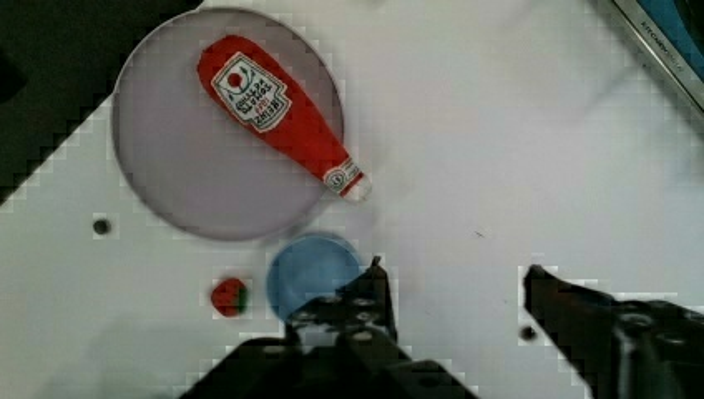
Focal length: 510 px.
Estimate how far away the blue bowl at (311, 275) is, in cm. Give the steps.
Real size ≈ 10.0 cm
Edges: (268, 292), (350, 246)
Apparent size = √((350 - 268)² + (292 - 246)²) = 94 px
Depth = focal length · real size / apparent size = 510 · 10.0 / 94 = 54.3 cm
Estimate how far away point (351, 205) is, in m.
0.562
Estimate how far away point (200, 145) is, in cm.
54.5
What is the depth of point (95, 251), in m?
0.553
